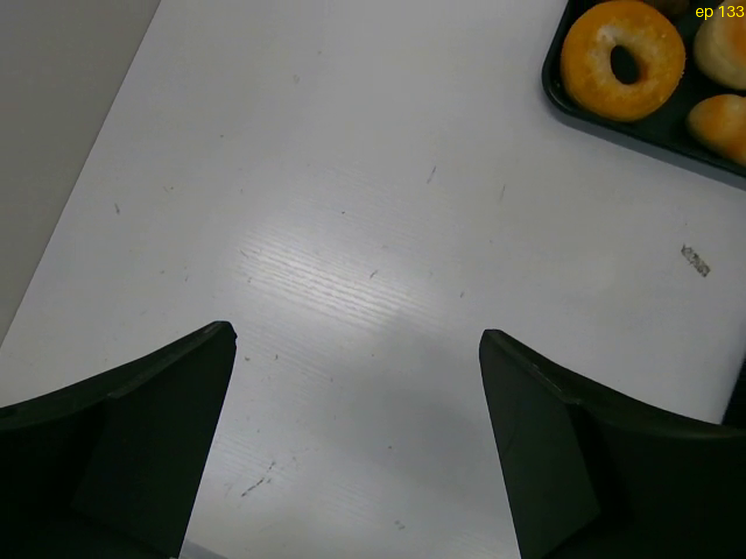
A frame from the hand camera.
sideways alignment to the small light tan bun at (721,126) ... Right: 0.290 m.
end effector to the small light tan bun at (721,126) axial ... 0.257 m.
